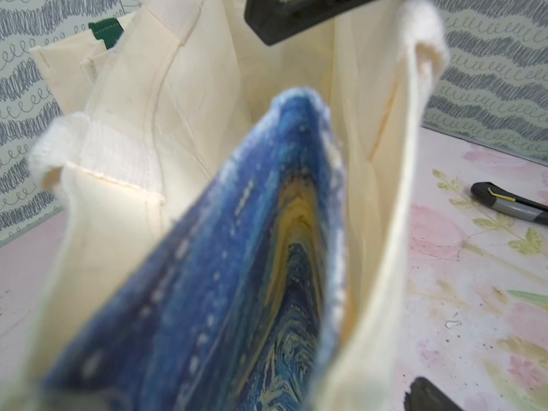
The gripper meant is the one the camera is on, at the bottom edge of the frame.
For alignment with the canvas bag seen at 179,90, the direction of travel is left.
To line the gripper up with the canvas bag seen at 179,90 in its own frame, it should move 0.060 m left and 0.082 m up.
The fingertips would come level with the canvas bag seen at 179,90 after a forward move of 0.149 m.
